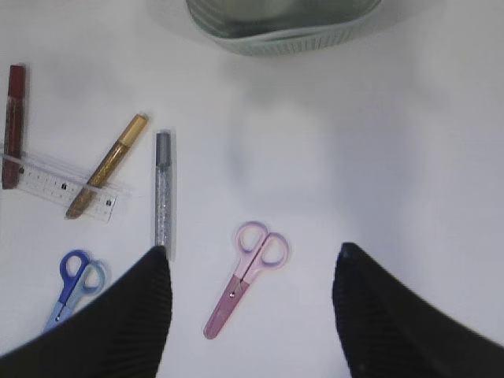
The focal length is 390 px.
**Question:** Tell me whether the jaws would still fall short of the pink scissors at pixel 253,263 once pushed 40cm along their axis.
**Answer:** no

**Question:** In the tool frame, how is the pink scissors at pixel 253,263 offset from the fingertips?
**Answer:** 0.6cm to the right, 15.5cm down, 19.9cm forward

